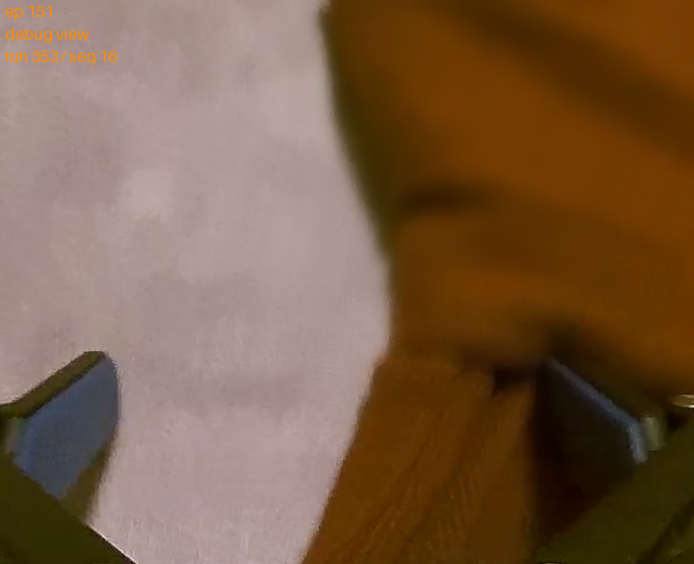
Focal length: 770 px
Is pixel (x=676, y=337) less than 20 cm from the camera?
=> yes
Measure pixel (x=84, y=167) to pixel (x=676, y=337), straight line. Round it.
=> 17 cm
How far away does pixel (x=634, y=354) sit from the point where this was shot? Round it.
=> 16 cm
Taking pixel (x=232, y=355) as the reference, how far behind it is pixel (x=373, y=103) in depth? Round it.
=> 3 cm
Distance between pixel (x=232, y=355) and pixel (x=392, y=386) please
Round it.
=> 4 cm
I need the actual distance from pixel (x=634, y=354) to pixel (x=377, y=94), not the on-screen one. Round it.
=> 11 cm
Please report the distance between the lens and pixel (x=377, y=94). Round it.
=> 22 cm
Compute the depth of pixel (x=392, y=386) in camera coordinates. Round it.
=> 17 cm
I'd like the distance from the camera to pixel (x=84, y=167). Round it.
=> 22 cm
